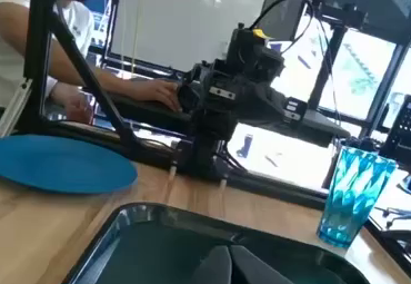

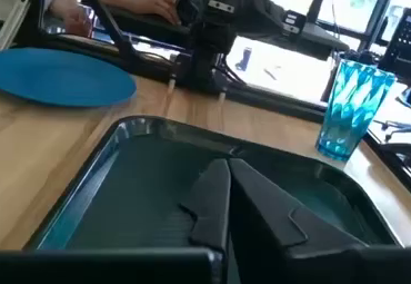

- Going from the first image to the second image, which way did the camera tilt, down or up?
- Down.
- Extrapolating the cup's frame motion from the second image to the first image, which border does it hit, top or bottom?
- Bottom.
